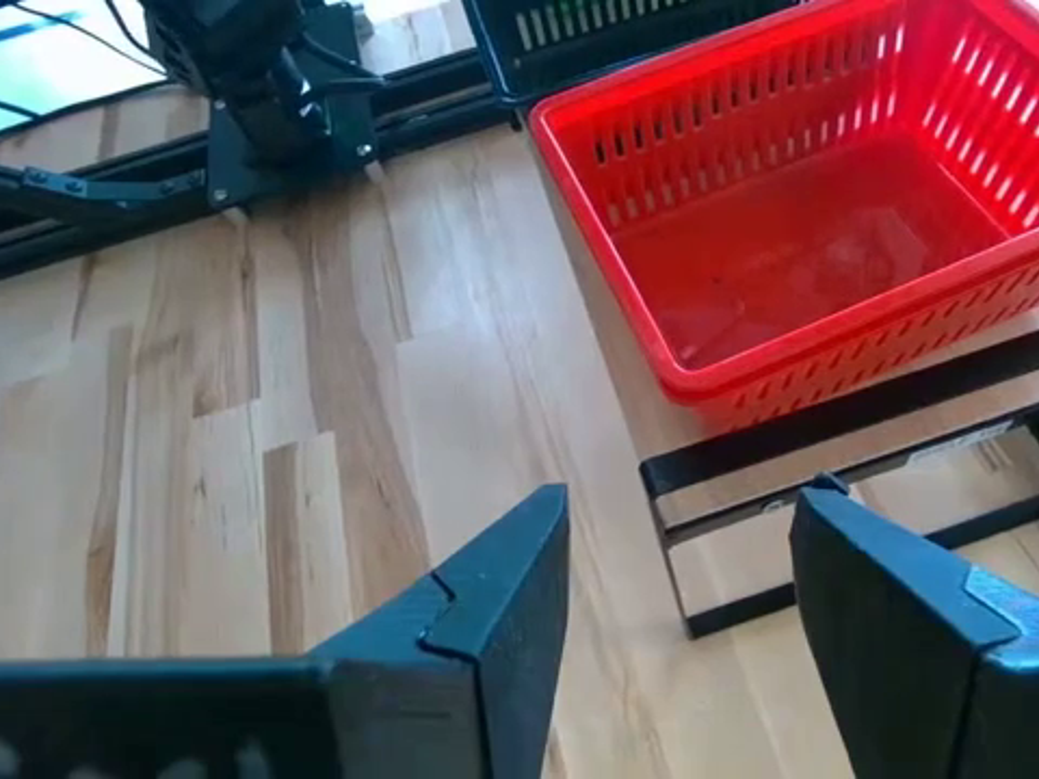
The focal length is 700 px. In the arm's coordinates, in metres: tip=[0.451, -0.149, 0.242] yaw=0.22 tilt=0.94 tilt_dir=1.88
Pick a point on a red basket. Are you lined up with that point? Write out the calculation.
Red basket: pixel (853, 176)
Going straight down, the gripper lands at: (712, 727)
Offset right in the picture ≈ 0.066 m
Offset up in the picture ≈ 0.164 m
Picture right, in the arm's axes = (cos(yaw), sin(yaw)) = (cos(0.22), sin(0.22)) = (0.976, 0.218)
Picture up, in the arm's axes = (-sin(yaw), cos(yaw)) = (-0.218, 0.976)
Move = offset right × picture right + offset up × picture up = 0.066 × (0.976, 0.218) + 0.164 × (-0.218, 0.976) = (0.029, 0.174) m
Target = tip + move = (0.451, -0.149) + (0.029, 0.174) = (0.480, 0.025) m
Distance to move = √(0.029² + 0.174²) = 0.176 m
Lined up (within 0.02 m)? 0.176 ≥ 0.02, so no
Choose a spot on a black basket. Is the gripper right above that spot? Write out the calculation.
Black basket: pixel (550, 42)
Going straight down, the gripper lands at: (712, 727)
Offset right in the picture ≈ -0.054 m
Offset up in the picture ≈ 0.269 m
Picture right, in the arm's axes = (cos(yaw), sin(yaw)) = (cos(0.22), sin(0.22)) = (0.976, 0.218)
Picture up, in the arm's axes = (-sin(yaw), cos(yaw)) = (-0.218, 0.976)
Move = offset right × picture right + offset up × picture up = -0.054 × (0.976, 0.218) + 0.269 × (-0.218, 0.976) = (-0.111, 0.251) m
Target = tip + move = (0.451, -0.149) + (-0.111, 0.251) = (0.340, 0.102) m
Distance to move = √((-0.111)² + 0.251²) = 0.274 m
Lined up (within 0.02 m)? 0.274 ≥ 0.02, so no
